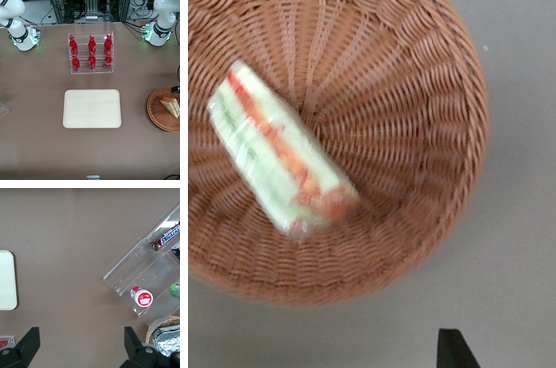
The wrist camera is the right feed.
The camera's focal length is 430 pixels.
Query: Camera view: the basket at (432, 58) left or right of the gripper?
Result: right
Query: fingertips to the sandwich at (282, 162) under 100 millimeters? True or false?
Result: False.
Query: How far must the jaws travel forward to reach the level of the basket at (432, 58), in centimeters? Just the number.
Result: 18.6
